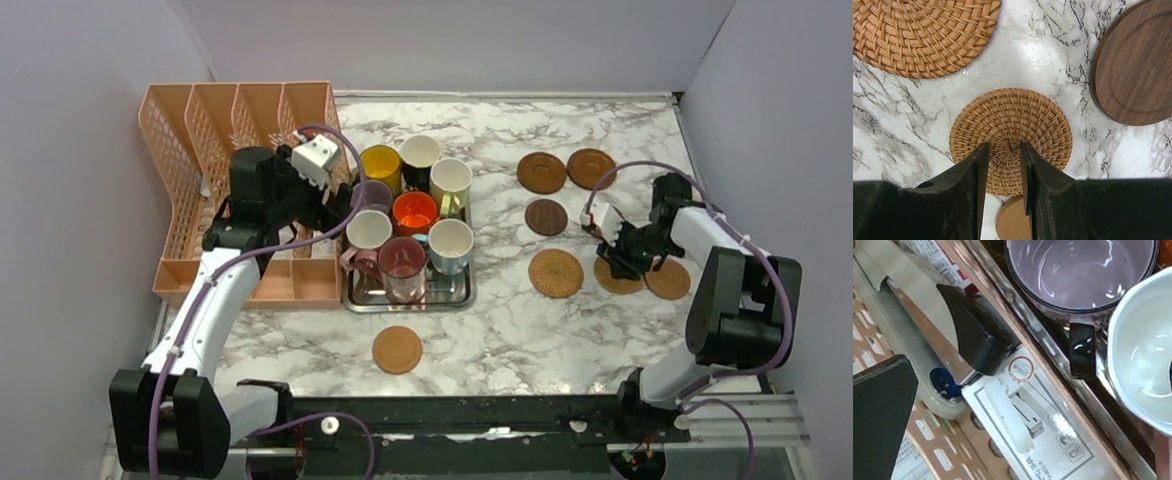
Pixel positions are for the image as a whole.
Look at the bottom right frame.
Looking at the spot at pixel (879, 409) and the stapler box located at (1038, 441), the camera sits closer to the spot at pixel (879, 409).
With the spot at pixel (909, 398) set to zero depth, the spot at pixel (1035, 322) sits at 0.177 metres.
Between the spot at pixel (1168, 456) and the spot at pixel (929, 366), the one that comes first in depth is the spot at pixel (1168, 456).
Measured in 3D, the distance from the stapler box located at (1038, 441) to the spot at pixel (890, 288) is 0.146 metres.
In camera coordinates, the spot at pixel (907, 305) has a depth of 0.311 metres.
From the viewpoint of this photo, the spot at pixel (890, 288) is 0.316 metres away.
